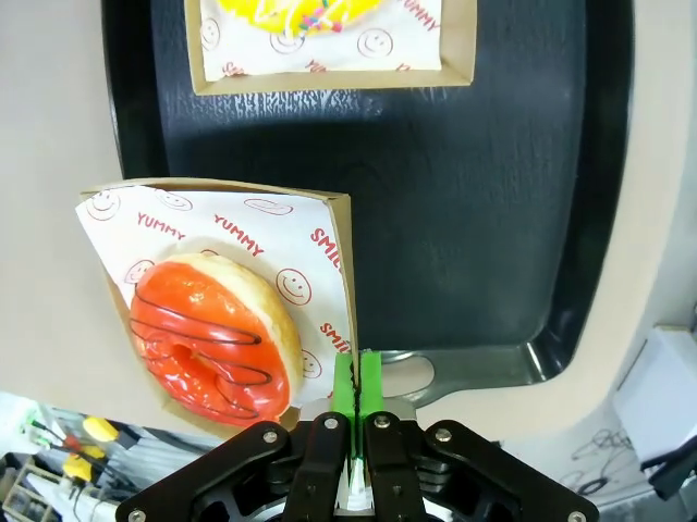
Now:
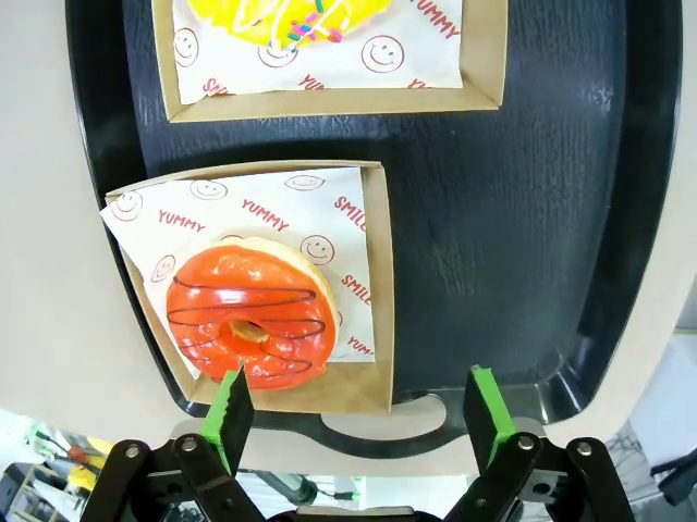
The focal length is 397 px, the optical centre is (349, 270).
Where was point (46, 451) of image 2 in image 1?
[41, 441]
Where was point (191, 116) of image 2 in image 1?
[214, 90]
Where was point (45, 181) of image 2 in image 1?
[66, 156]
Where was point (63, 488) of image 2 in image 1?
[57, 482]
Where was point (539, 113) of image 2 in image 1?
[509, 94]
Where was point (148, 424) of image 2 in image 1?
[151, 396]
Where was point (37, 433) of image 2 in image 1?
[33, 422]
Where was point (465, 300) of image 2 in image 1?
[449, 261]
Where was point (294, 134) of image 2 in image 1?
[298, 111]
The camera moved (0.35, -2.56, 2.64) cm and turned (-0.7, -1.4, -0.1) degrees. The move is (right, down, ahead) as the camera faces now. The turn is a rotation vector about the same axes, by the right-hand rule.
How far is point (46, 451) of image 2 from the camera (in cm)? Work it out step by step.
In image 1: (41, 441)
Lens distortion: too large to triangulate
Depth ≈ 58.7 cm
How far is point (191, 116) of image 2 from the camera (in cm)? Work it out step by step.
In image 1: (214, 90)
Lens distortion: too large to triangulate
Depth ≈ 14.2 cm
